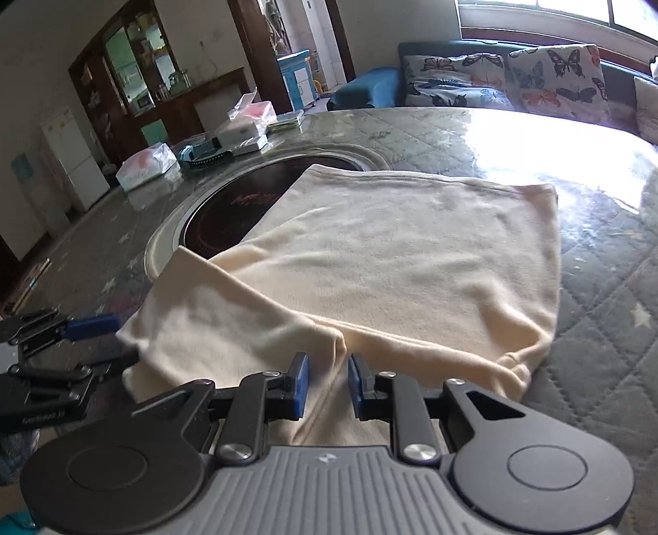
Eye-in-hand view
1. Depth-wise, the spot at pixel 211,69 or the spot at pixel 461,362: which comes first?
spot at pixel 461,362
2. Measure how far the cream folded fleece garment seen at 395,253 and the spot at pixel 214,252 are from each other. Report lengths in centimetres.
19.1
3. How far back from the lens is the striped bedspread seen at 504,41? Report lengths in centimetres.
Striped bedspread not found
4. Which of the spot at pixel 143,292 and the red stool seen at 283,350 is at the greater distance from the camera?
Not in frame
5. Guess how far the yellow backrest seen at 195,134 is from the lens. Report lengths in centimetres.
Not found
